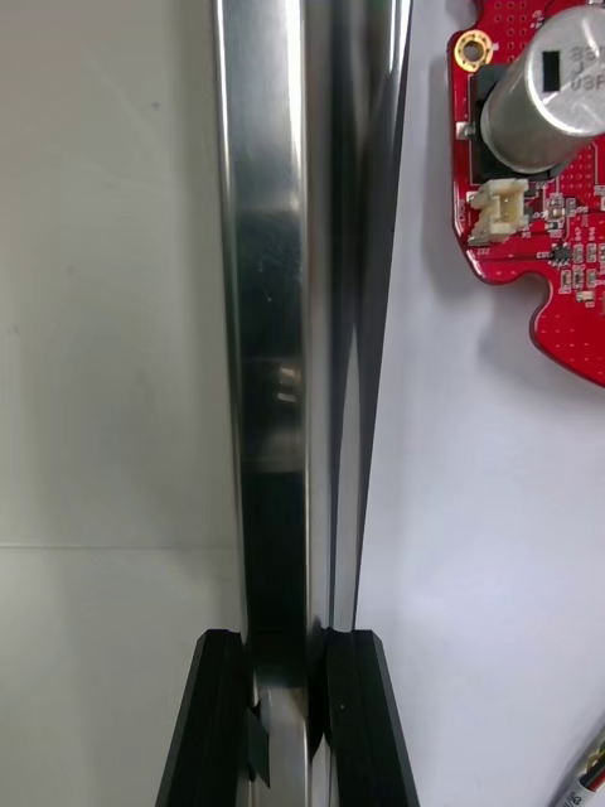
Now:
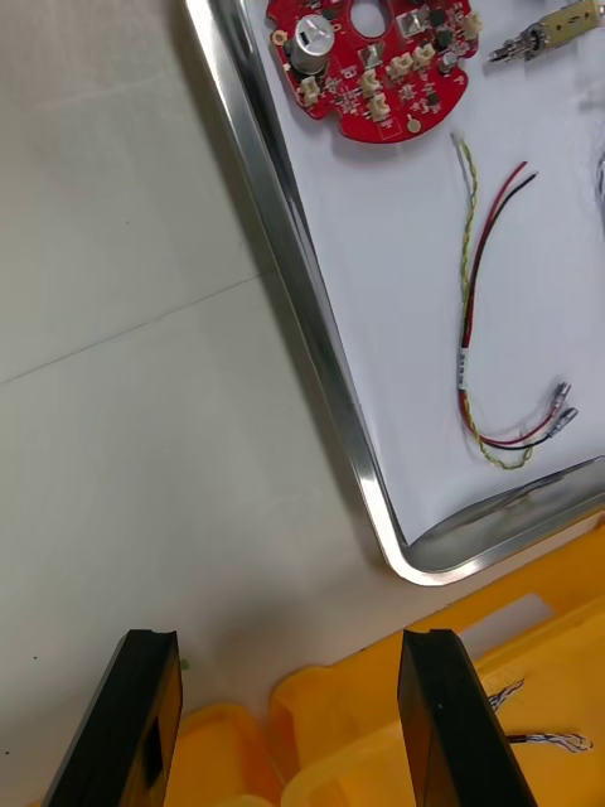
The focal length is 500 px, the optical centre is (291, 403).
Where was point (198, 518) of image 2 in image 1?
out of view
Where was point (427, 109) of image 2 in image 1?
out of view
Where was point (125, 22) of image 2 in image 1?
out of view
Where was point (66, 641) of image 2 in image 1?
out of view
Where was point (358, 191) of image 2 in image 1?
out of view
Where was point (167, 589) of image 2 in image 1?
out of view
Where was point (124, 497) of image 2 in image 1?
out of view
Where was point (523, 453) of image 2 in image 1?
out of view
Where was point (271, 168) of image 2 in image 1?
out of view
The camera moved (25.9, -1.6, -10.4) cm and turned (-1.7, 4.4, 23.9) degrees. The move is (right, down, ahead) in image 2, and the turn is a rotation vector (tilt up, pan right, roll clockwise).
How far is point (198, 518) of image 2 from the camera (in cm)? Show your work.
Match in image 1: out of view, so can't triangulate
Depth by eye ≈ 26.8 cm
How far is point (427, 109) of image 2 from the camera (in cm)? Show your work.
Match in image 1: out of view, so can't triangulate
Depth by eye ≈ 22.3 cm
